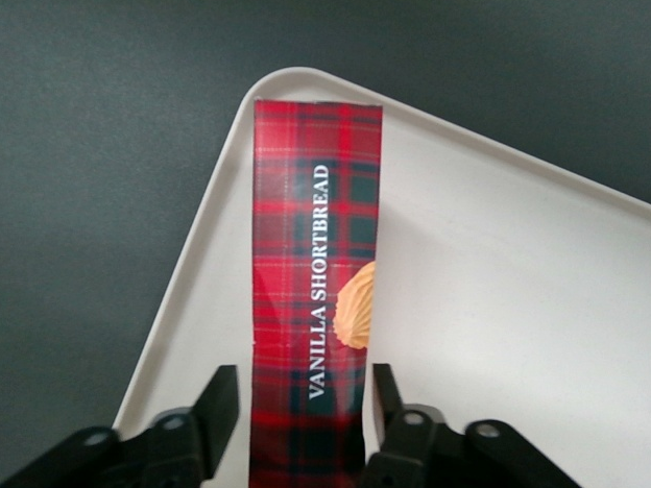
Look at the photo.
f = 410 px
Which one is deeper in the image, the red cookie box located at column 312, row 275 or the spot at pixel column 182, row 136?
The spot at pixel column 182, row 136.

distance camera the cream tray located at column 495, row 307
(Unit: mm)
231 millimetres.

What distance separates the spot at pixel column 90, row 236 from the camera? (Unit: mm)
218 millimetres.

